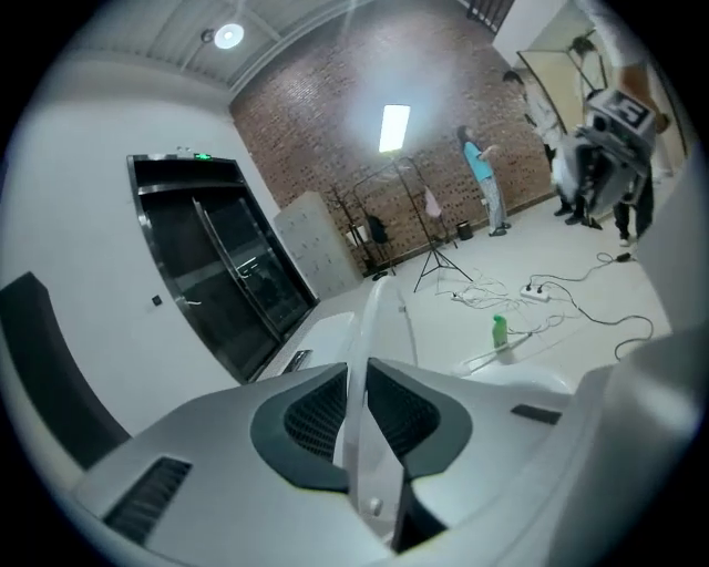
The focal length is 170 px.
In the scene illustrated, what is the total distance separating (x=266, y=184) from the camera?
9.472ft

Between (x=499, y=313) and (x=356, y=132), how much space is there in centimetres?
309.4

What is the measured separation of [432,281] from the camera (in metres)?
1.77

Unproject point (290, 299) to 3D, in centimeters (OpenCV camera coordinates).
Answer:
(-116.0, 34.0, 280.1)

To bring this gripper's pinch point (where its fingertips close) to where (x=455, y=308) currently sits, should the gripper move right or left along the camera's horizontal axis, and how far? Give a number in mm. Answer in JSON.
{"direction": "right", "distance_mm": 770}

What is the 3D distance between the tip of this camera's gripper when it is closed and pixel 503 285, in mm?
1513

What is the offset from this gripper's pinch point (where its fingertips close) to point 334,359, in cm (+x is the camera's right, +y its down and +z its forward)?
(-4.4, 7.1, 13.6)

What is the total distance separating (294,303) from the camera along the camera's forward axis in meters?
2.83

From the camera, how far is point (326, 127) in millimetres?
2255

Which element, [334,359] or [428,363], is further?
[428,363]

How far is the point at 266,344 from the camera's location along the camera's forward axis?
2.09m

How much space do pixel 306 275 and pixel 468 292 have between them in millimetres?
2586

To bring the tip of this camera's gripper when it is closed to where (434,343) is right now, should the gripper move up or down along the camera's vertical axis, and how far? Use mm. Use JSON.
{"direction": "down", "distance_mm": 376}

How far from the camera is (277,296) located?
257.5 cm

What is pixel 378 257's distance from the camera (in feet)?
9.67

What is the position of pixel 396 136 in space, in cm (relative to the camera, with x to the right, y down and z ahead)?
(33.3, -123.6, 116.4)

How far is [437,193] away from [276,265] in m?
2.94

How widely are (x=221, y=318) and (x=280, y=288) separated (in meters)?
1.14

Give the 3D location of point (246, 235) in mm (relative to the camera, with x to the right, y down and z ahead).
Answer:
(-1803, -731, 2395)

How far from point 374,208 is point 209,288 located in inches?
104.81

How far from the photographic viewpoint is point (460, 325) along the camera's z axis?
1.04m

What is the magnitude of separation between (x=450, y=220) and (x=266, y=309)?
3200mm

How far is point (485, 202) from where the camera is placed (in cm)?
216.8

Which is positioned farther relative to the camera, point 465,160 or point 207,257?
point 465,160

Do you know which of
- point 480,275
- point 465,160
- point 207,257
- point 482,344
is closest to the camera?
point 482,344

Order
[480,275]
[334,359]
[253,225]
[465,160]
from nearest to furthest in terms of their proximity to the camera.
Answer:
[334,359] → [480,275] → [465,160] → [253,225]

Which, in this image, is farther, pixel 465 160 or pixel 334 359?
pixel 465 160
